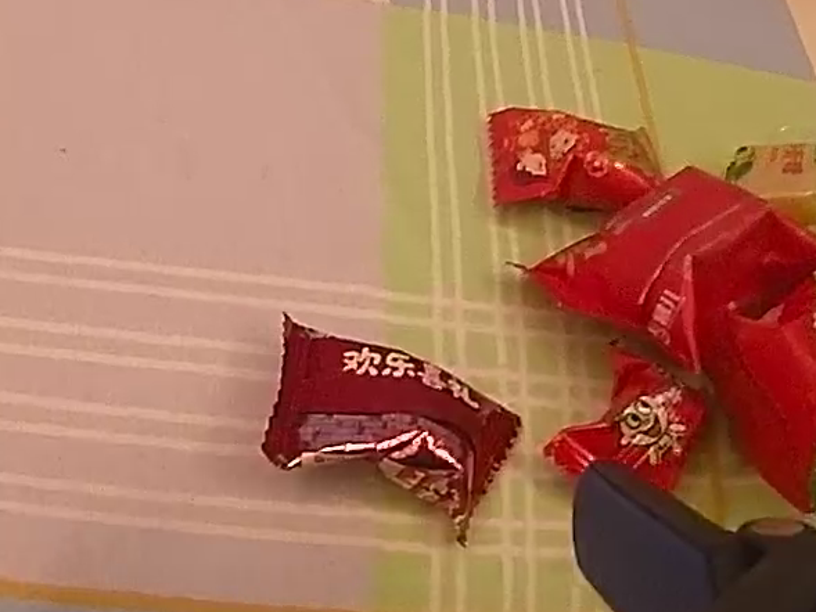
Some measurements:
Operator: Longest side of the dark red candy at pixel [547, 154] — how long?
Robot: 0.04 m.
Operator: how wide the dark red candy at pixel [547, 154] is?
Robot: 0.02 m.
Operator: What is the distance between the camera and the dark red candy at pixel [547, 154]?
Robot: 0.24 m.
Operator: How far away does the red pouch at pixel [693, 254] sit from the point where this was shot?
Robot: 0.20 m.
